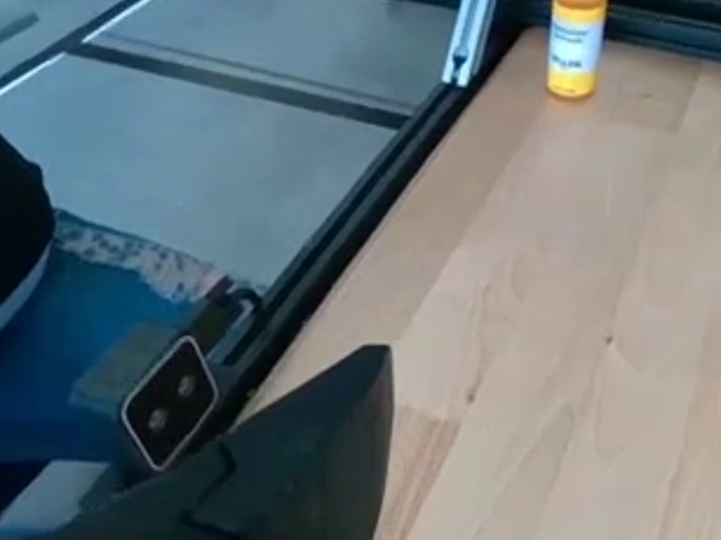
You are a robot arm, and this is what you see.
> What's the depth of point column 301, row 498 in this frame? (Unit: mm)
73 millimetres
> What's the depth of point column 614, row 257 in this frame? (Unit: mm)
404 millimetres
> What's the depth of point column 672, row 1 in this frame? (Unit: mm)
572 millimetres
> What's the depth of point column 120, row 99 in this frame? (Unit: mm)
2169 millimetres
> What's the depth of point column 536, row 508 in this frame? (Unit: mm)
308 millimetres
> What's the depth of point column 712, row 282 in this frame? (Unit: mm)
383 millimetres
